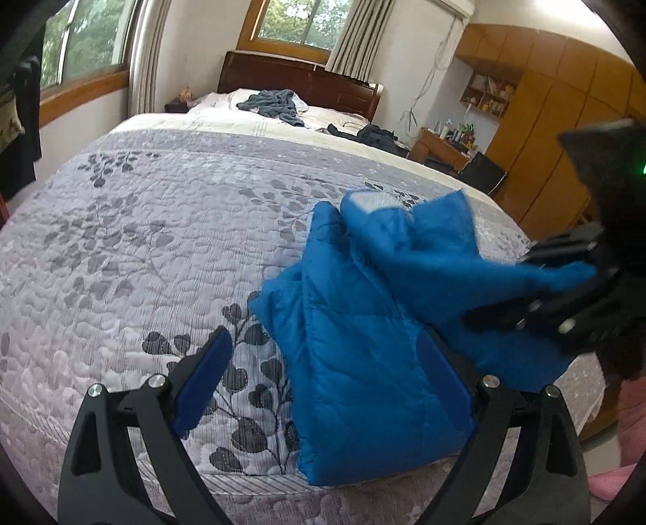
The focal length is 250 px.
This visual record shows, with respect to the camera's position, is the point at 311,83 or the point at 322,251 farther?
the point at 311,83

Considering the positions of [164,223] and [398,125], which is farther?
[398,125]

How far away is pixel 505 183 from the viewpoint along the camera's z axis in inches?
60.54

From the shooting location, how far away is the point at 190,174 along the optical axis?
33.2cm

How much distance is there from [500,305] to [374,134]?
0.90 metres

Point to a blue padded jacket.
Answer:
(363, 364)

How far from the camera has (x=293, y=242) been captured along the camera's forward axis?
29.4cm

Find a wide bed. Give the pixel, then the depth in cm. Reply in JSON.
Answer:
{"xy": [141, 226], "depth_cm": 23.2}

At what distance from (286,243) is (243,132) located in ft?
1.39

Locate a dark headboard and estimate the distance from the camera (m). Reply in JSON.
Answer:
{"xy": [299, 79], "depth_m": 2.045}

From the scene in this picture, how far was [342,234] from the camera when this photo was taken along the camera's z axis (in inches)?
8.60

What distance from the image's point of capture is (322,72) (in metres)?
2.03

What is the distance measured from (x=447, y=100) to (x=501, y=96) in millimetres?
769

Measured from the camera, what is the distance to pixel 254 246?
0.27 metres

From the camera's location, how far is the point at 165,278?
0.20 metres

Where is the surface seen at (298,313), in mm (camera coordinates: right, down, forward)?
(-20, 35, 182)

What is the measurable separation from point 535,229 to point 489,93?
191.2 cm

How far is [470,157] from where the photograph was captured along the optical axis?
6.373 feet

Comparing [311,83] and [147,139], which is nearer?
[147,139]

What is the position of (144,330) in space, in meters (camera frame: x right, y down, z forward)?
(-0.149, 0.054, 0.159)
